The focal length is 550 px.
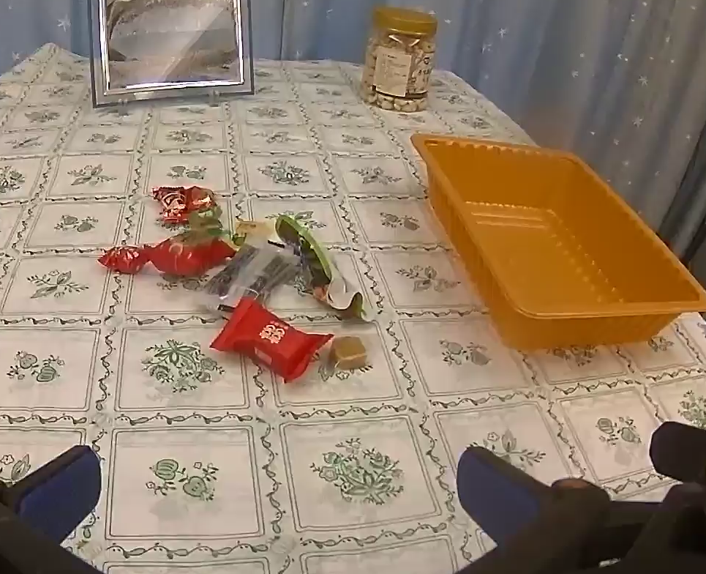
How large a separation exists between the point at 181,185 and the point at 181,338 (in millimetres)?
211

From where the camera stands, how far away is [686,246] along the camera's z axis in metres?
1.365

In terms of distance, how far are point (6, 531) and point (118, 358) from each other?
288 millimetres

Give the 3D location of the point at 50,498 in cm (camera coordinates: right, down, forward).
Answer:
(-6.2, 4.4, 9.5)

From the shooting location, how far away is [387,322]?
1.342 ft

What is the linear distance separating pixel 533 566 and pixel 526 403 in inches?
12.45

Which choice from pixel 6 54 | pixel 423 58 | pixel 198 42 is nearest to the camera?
pixel 198 42

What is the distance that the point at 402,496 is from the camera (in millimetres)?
296

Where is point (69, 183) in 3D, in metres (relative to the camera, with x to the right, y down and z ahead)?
(-0.281, -0.109, 0.492)

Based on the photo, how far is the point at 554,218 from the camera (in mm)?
589

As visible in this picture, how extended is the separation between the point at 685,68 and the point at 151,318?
140.6 centimetres

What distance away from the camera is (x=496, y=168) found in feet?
1.858

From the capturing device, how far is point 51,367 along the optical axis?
318 mm

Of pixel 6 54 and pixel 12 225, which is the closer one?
pixel 12 225

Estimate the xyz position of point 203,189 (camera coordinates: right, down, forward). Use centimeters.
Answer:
(-13.4, -9.0, 48.0)

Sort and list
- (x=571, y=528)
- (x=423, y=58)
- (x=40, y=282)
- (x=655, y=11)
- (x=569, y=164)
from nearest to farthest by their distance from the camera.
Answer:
(x=571, y=528) < (x=40, y=282) < (x=569, y=164) < (x=423, y=58) < (x=655, y=11)

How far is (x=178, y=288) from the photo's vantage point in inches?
15.72

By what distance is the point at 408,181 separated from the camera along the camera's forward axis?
1.940 ft

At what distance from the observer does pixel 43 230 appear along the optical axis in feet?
1.404

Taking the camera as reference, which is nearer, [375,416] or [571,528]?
[571,528]

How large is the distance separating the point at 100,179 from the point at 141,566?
39.5cm

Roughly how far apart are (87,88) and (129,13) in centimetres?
15.0

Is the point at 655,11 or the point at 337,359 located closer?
the point at 337,359
